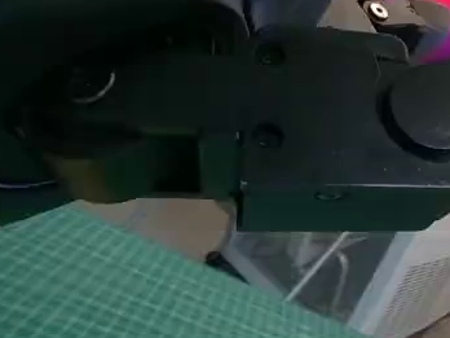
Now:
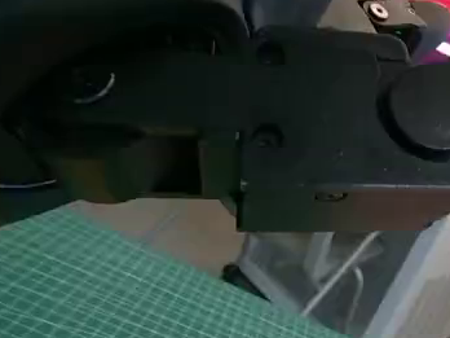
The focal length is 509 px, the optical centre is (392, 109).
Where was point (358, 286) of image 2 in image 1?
[343, 271]
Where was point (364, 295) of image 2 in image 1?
[348, 280]
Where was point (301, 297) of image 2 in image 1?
[285, 281]
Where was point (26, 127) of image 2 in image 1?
on the gripper
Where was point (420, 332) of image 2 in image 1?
[405, 317]
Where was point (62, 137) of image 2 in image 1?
on the gripper
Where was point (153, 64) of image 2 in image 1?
on the gripper
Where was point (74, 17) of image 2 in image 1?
on the gripper
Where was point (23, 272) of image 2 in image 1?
out of view
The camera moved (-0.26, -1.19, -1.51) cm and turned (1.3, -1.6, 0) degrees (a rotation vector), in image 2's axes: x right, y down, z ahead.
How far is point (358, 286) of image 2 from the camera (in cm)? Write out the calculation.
Match in image 1: (343, 271)
Lens distortion: small
Without the rotation = (343, 271) rotated by (-1.3, 1.6, 0) degrees = (357, 283)
Shift in y = 283 − 286 = -3 px, too small to triangulate
Estimated depth ≈ 150.1 cm
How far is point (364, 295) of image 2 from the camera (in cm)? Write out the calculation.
Match in image 1: (348, 280)
Lens distortion: small
Without the rotation = (348, 280) rotated by (-1.3, 1.6, 0) degrees = (362, 293)
Shift in x = 362 − 364 = -2 px, too small to triangulate
Estimated depth ≈ 149.5 cm
